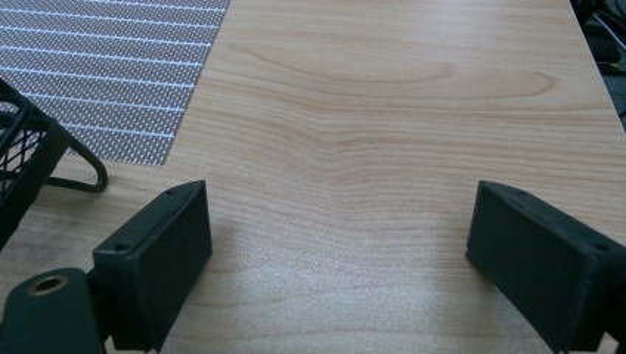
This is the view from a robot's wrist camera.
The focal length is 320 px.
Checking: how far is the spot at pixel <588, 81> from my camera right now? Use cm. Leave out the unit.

13.7

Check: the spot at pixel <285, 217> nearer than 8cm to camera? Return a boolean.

False

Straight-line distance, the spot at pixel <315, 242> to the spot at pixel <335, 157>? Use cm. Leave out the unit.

3.3

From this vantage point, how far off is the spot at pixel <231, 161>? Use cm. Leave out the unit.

11.8

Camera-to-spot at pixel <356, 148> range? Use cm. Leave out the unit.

12.1

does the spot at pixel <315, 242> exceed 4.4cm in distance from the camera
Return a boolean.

True

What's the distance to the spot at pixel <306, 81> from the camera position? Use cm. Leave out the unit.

13.6

